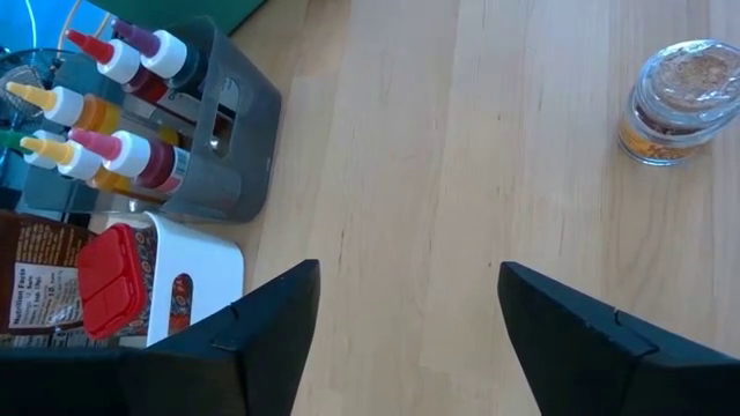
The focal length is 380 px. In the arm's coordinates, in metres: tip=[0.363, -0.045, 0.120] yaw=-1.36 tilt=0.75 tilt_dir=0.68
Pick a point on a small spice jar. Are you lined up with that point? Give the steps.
Small spice jar: pixel (685, 96)
Where the gripper would land if it went straight down: (474, 303)
Gap right in the image ≈ 0.101 m
Gap up in the image ≈ 0.077 m
Image right, in the arm's axes = (cos(yaw), sin(yaw)) = (cos(-1.36), sin(-1.36)) = (0.209, -0.978)
Image up, in the arm's axes = (-sin(yaw), cos(yaw)) = (0.978, 0.209)
Move = gap right * image right + gap up * image up = 0.101 * (0.209, -0.978) + 0.077 * (0.978, 0.209) = (0.096, -0.083) m
Target = tip + move = (0.363, -0.045) + (0.096, -0.083) = (0.459, -0.128) m
Distance to move = sqrt(0.096^2 + (-0.083)^2) = 0.127 m
Lined up (within 0.02 m)? 0.127 >= 0.02, so no
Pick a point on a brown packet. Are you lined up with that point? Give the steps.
Brown packet: pixel (44, 242)
Where the gripper would land if it went straight down: (474, 303)
Gap right in the image ≈ -0.266 m
Gap up in the image ≈ 0.041 m
Image right, in the arm's axes = (cos(yaw), sin(yaw)) = (cos(-1.36), sin(-1.36)) = (0.209, -0.978)
Image up, in the arm's axes = (-sin(yaw), cos(yaw)) = (0.978, 0.209)
Move = gap right * image right + gap up * image up = -0.266 * (0.209, -0.978) + 0.041 * (0.978, 0.209) = (-0.015, 0.269) m
Target = tip + move = (0.363, -0.045) + (-0.015, 0.269) = (0.348, 0.224) m
Distance to move = sqrt((-0.015)^2 + 0.269^2) = 0.269 m
Lined up (within 0.02 m)? 0.269 >= 0.02, so no
